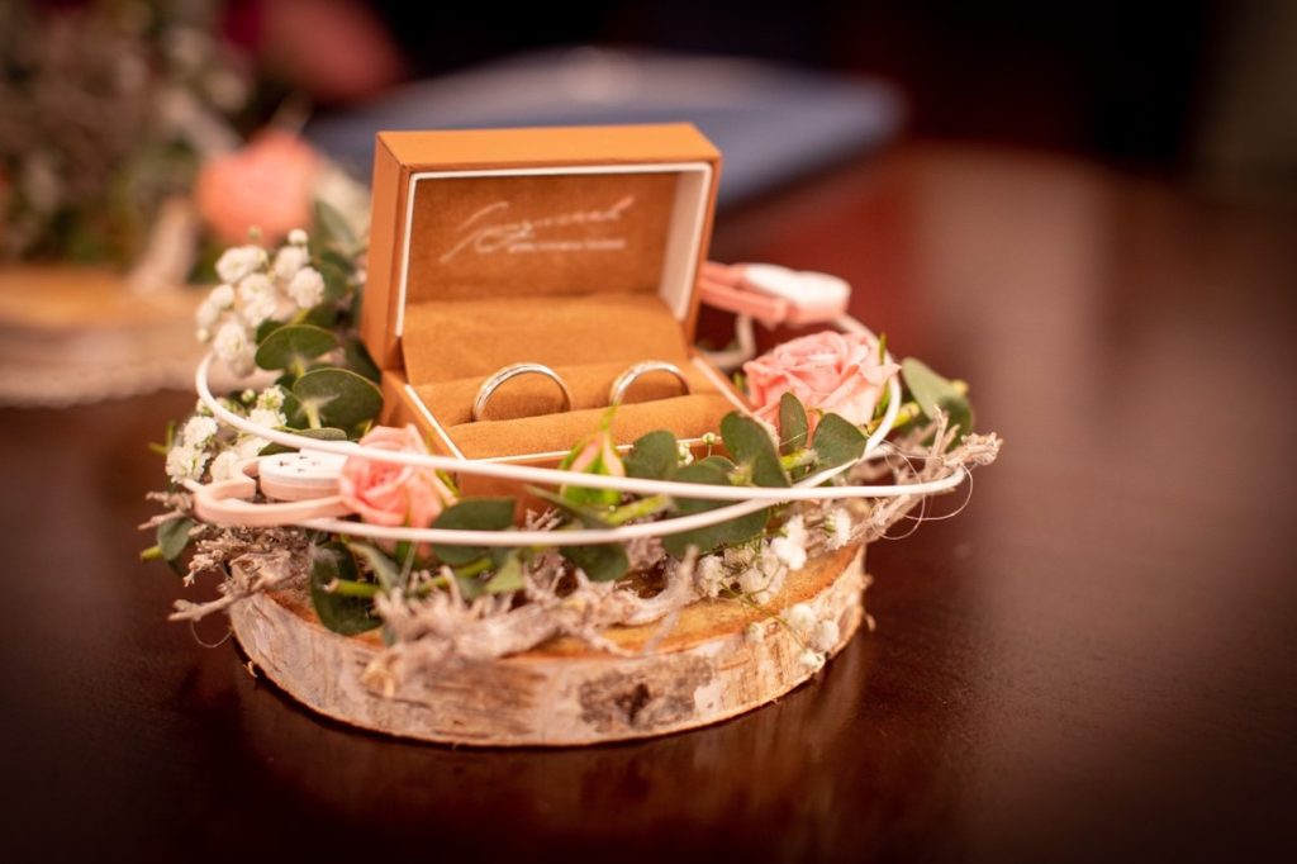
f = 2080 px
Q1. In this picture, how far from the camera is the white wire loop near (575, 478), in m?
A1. Approximately 0.423 meters.

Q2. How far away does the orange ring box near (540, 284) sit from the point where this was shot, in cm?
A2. Close to 52.6 centimeters.

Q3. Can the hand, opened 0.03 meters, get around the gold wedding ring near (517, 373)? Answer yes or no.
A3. Yes

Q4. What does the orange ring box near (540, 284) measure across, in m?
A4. Around 0.080 meters, I'd say.

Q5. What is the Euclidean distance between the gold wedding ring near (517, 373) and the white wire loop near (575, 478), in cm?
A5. It's about 6.4 centimeters.

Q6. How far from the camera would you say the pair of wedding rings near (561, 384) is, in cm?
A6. Close to 49.5 centimeters.

